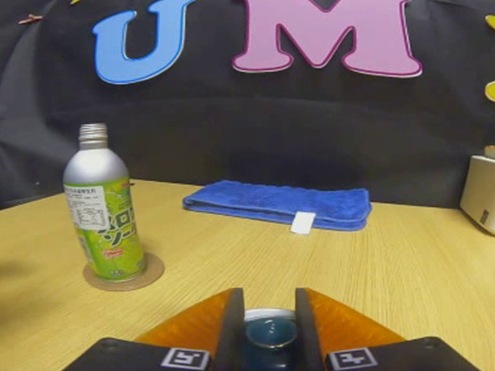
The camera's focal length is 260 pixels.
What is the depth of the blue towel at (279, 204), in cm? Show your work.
True size ≈ 34.6 cm
Opposite edges: (183, 199), (370, 210)
Size in the image = √((370 - 183)² + (210 - 199)²) = 187 px
Depth = focal length × true size / size in the image = 260 × 34.6 / 187 = 48.1 cm
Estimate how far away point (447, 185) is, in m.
0.47
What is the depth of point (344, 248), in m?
0.33
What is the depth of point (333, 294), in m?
0.23
